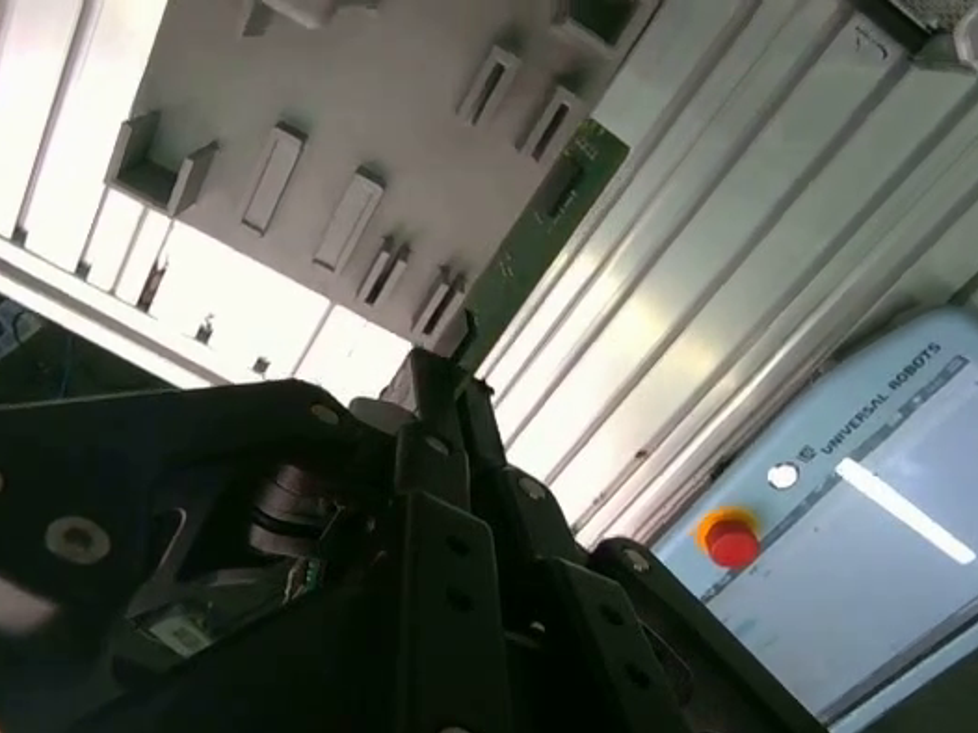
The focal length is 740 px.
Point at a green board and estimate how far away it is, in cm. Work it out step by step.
Position in the image: (551, 231)
Opposite edges: (474, 327), (609, 133)
Size in the image = √((609 − 474)² + (327 − 133)²) = 236 px
True size ≈ 4.9 cm
Depth = focal length × true size ÷ size in the image = 740 × 4.9 ÷ 236 = 15.4 cm
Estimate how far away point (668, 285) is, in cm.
41.7
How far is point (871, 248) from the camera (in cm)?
39.9
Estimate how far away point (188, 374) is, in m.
0.469
